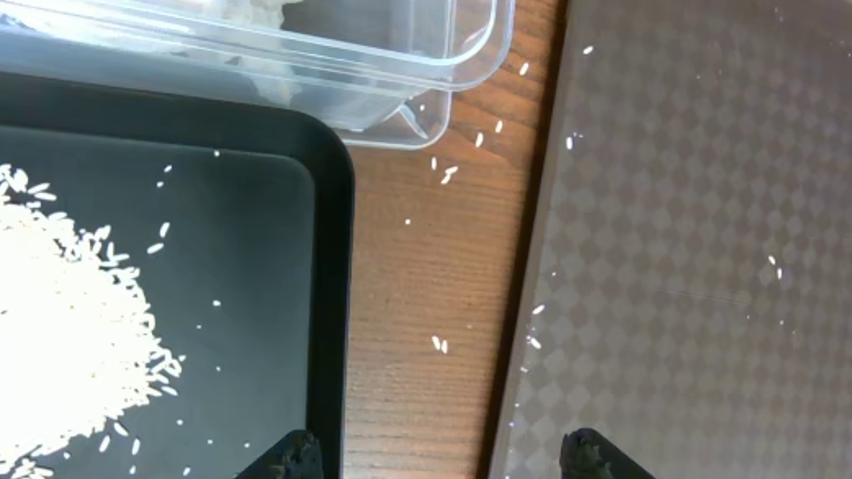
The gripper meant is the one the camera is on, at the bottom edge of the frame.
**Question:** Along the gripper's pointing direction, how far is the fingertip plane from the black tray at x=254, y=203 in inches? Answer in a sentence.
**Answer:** Only counting the approach direction, the black tray is forward of the fingertip plane by 5.7 inches.

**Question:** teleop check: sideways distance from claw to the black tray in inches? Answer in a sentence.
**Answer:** Measured left/right from the fingertips, the black tray sits 3.0 inches to the left.

